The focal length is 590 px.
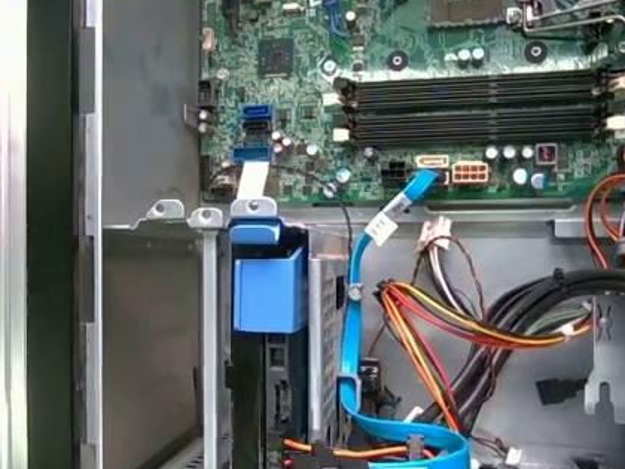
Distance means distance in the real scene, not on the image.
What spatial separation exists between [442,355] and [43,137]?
0.239 metres

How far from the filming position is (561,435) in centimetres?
33.2

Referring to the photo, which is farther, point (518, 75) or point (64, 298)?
point (518, 75)

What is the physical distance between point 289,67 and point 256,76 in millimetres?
21

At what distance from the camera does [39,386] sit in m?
0.206

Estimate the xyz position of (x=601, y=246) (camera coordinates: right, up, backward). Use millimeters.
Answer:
(153, -7, -315)

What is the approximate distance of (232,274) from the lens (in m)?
0.212

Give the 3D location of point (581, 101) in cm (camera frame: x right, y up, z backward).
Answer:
(14.2, 7.0, -31.7)

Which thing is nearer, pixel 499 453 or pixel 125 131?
pixel 125 131

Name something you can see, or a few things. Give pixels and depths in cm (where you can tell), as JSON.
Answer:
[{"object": "blue ribbon cable", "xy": [448, 462]}, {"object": "disk", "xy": [261, 411], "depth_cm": 21.1}]

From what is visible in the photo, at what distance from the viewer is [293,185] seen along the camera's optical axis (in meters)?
0.350

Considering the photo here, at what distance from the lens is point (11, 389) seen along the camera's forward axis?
40.8 cm

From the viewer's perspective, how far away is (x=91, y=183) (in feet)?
0.694

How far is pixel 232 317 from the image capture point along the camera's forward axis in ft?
0.696

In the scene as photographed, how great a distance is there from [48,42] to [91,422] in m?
0.138

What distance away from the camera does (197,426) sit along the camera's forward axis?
1.133 feet

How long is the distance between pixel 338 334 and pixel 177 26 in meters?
0.202

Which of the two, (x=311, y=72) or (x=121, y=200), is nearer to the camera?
(x=121, y=200)
